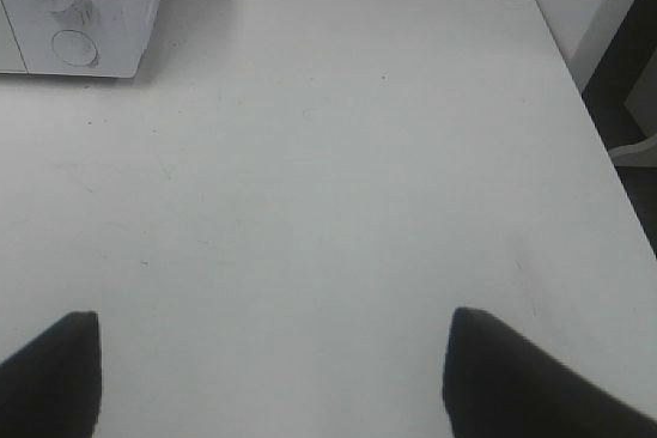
Query: I'd like to know the width of the round button at (73,47). [cm] Answer in JSON.
Result: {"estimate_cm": 3.4}
Query: If I'm looking through this camera, how far away is the round button at (73,47), in cm? Answer in JSON.
Result: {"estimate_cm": 49.5}
